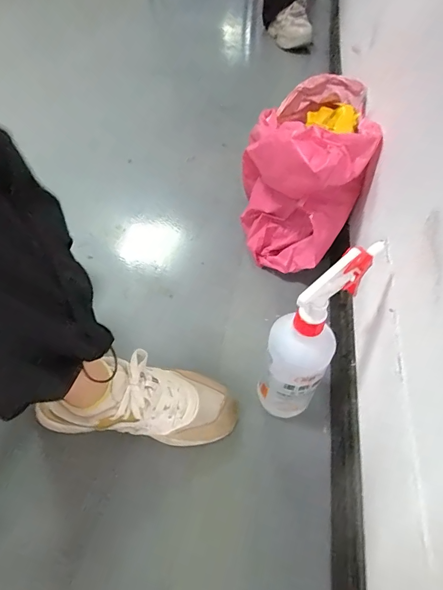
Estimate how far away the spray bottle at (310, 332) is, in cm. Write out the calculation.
Edges: (352, 247), (274, 416)
Real span ≈ 20.9 cm
Span in pixels = sqrt((352 - 274)^2 + (416 - 247)^2) = 186 px
Focal length ≈ 380 px
Depth = focal length * real span / span in pixels = 380 * 20.9 / 186 = 42.7 cm
